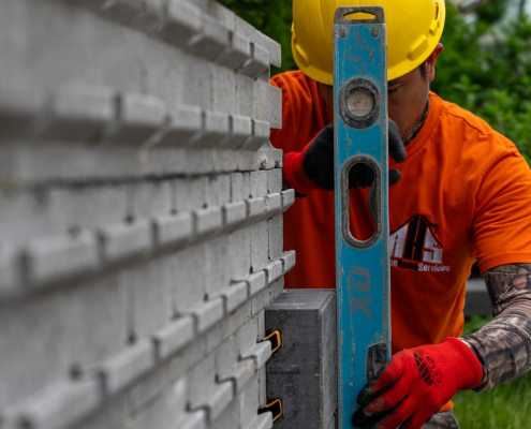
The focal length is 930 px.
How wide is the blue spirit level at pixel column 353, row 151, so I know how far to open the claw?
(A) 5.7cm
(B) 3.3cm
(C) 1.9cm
A
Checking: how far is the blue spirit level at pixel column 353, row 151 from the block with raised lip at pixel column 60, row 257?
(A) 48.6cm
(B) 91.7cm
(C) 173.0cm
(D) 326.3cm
A
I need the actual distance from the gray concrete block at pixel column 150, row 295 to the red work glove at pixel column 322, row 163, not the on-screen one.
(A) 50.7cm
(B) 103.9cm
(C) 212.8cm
A
